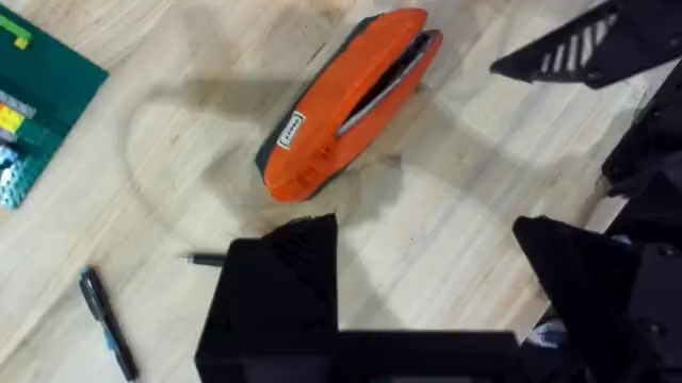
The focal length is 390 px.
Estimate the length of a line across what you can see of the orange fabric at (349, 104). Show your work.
Physical span ≈ 7.9 cm
Endpoints: (318, 78), (379, 129)
Apparent span = √((379 − 318)² + (129 − 78)²) = 80 px
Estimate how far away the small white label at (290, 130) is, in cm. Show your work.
Physical span ≈ 3.6 cm
Endpoints: (282, 146), (300, 113)
Apparent span = √((300 − 282)² + (146 − 113)²) = 38 px
Distance from the camera = focal length × physical span / apparent span = 390 × 3.6 / 38 = 36.9 cm
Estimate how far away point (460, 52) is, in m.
0.46
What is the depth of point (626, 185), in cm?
51.3
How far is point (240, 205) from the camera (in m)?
0.42
